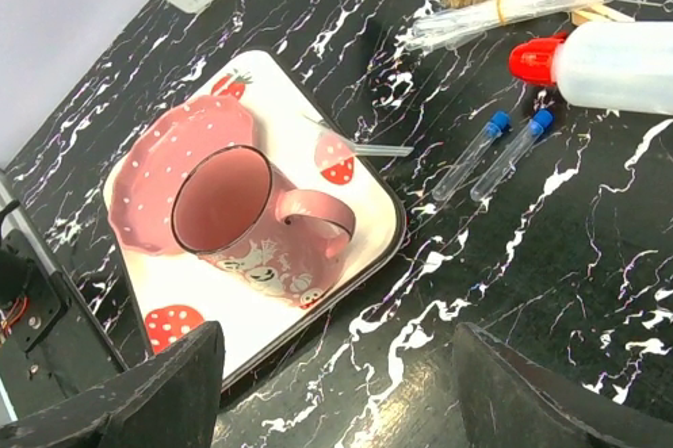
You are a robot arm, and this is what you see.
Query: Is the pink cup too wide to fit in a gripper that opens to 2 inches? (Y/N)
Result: Y.
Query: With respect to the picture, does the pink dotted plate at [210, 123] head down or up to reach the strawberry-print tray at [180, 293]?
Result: Down.
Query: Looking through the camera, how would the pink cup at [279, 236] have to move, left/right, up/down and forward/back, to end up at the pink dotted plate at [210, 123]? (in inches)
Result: Left: 4.1 inches, up: 5.4 inches, forward: 8.9 inches.
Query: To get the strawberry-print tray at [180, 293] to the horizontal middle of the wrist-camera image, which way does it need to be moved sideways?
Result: Right.
